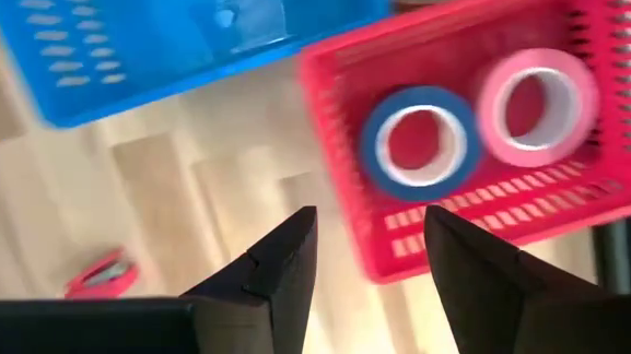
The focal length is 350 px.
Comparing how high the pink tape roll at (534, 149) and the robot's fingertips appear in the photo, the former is higher.
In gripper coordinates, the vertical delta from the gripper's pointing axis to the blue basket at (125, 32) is 5.3 cm up.
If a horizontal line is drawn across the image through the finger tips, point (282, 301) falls below it.
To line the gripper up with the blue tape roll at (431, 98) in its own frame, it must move 2.2 cm up.
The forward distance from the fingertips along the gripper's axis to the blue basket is 10.8 cm.
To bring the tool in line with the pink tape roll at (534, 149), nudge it right.
